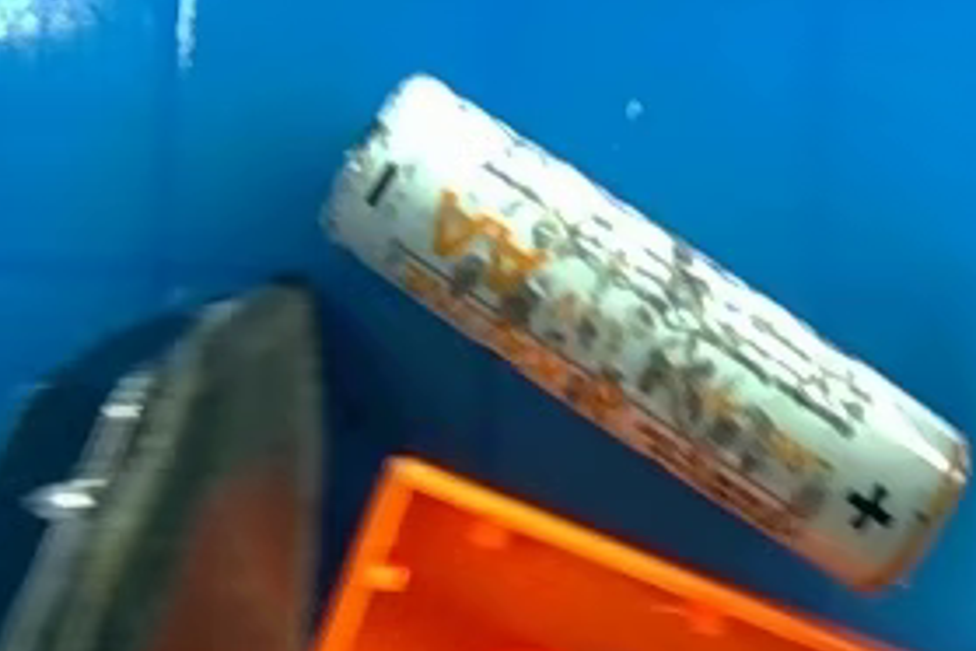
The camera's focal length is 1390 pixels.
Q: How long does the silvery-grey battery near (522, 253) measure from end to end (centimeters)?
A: 4.6 centimeters
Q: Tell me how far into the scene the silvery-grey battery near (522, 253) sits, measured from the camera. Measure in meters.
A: 0.092 meters
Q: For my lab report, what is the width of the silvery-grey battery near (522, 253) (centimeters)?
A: 1.3 centimeters
